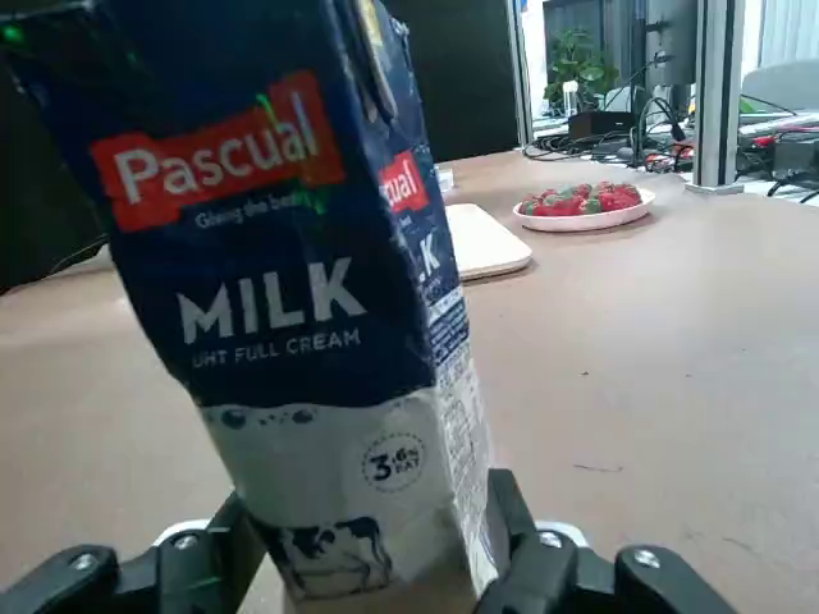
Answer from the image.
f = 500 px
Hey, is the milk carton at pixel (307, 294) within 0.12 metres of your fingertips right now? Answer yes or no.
yes
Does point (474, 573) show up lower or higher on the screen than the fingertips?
lower
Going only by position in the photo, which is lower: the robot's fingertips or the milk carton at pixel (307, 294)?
the robot's fingertips
